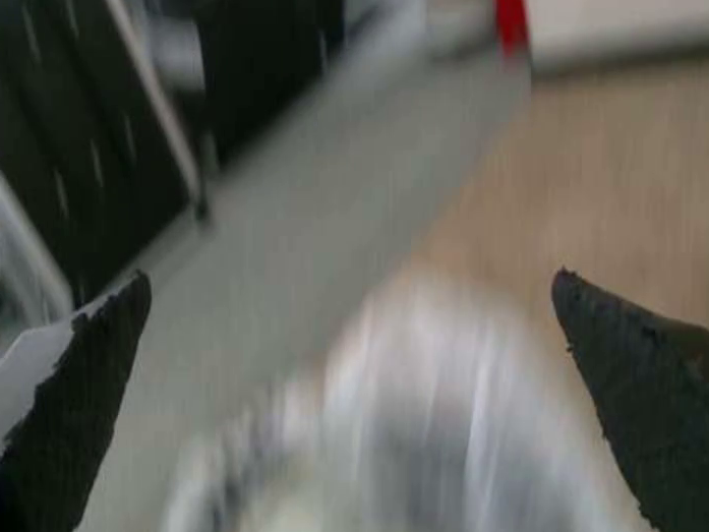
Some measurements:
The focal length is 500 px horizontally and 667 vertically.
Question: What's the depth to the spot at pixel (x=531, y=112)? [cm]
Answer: 119.2cm from the camera.

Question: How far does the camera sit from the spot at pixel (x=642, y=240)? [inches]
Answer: About 30.1in.

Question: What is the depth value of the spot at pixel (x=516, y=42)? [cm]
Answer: The camera is 136.8cm from the spot at pixel (x=516, y=42).

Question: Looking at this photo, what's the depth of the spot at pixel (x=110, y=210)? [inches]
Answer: Estimated at 50.6in.

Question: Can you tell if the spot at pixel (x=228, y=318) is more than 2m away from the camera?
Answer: No

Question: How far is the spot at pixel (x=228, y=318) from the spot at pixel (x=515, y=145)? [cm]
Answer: ~71.8cm

